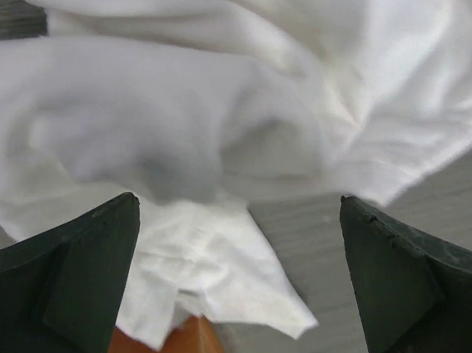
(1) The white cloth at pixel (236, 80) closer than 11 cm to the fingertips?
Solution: yes
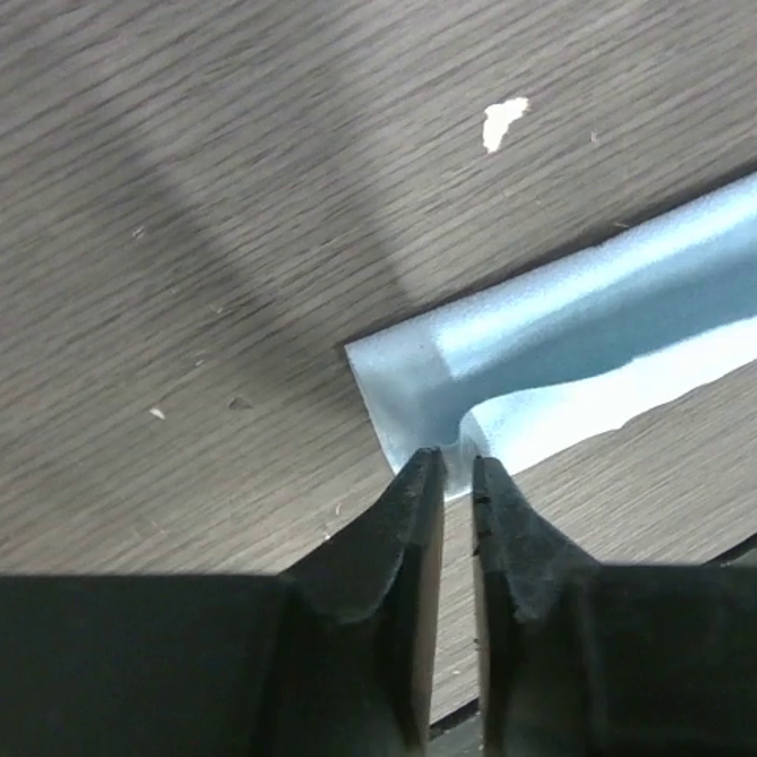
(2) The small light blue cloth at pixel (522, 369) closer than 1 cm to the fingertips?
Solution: no
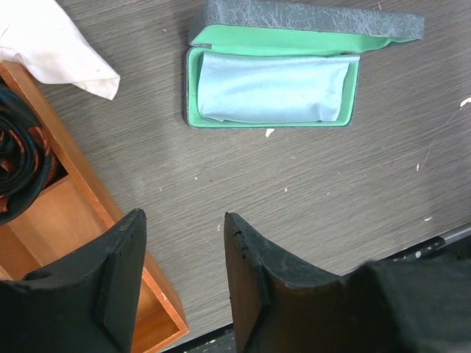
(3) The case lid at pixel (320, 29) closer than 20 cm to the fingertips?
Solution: yes
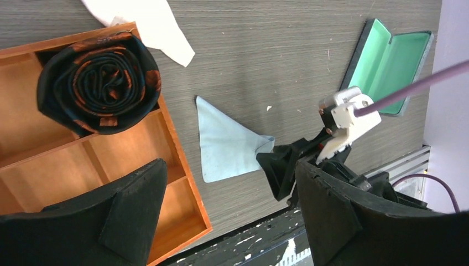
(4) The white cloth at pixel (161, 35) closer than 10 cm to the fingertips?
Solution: no
